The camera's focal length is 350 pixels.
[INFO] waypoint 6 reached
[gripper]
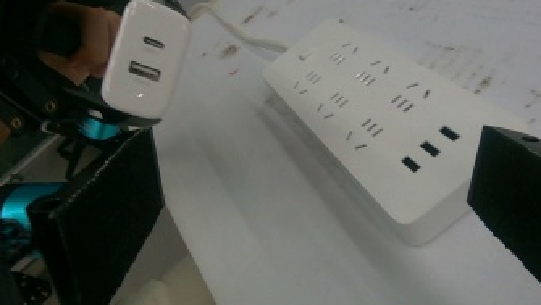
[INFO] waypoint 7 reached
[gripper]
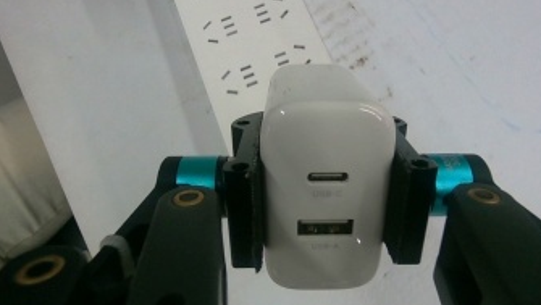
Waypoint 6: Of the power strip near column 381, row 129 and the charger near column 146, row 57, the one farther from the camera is the power strip.
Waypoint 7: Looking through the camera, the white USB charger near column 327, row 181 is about 89 mm away.
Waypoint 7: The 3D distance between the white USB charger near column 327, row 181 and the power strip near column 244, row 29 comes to 189 mm.
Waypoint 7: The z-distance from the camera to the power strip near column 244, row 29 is 249 mm.
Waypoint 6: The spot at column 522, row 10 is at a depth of 258 mm.
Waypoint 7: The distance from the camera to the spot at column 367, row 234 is 95 mm.
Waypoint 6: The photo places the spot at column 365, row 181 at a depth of 207 mm.
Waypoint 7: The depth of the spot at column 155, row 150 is 266 mm.
